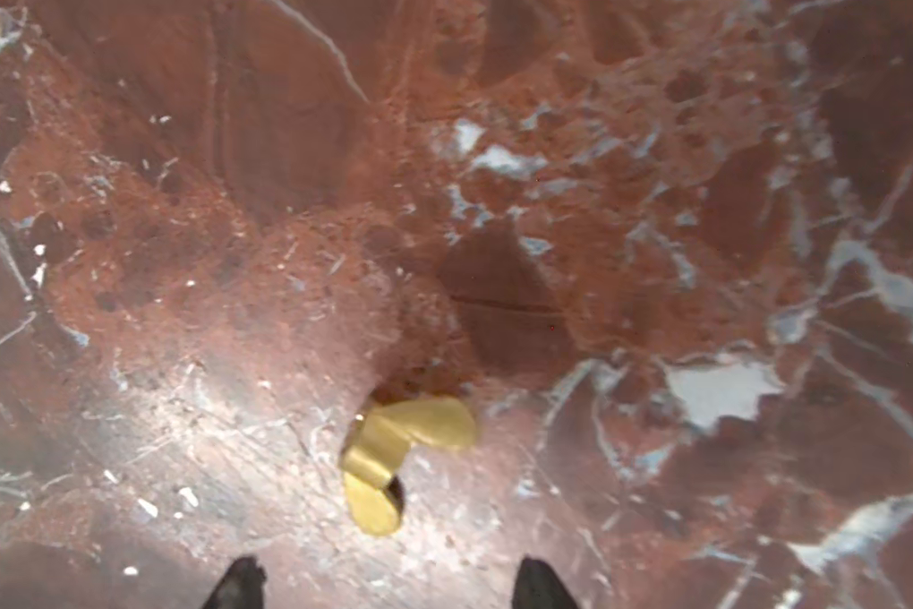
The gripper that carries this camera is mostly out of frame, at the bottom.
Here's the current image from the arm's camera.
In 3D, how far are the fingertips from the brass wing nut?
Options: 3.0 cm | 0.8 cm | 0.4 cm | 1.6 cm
3.0 cm
